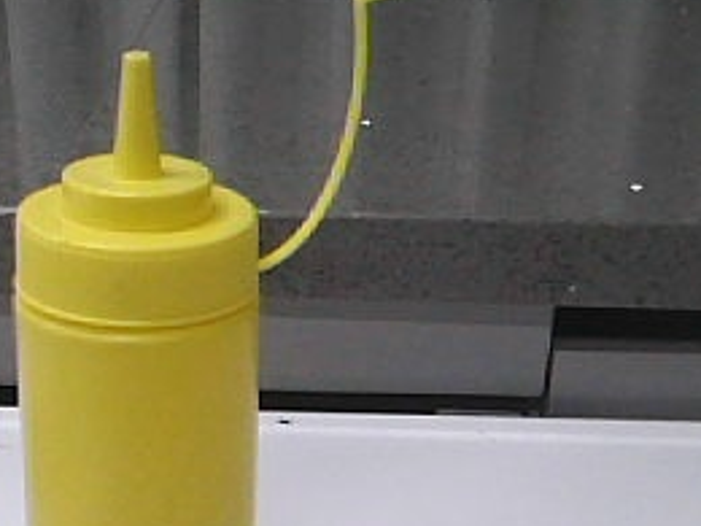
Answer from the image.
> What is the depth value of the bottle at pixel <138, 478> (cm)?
32.1
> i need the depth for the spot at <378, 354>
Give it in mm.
600
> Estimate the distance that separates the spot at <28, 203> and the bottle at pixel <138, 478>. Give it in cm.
7.4
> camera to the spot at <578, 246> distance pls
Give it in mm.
570
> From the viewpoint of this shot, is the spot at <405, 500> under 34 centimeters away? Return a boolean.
false
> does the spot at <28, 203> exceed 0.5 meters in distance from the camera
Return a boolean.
false
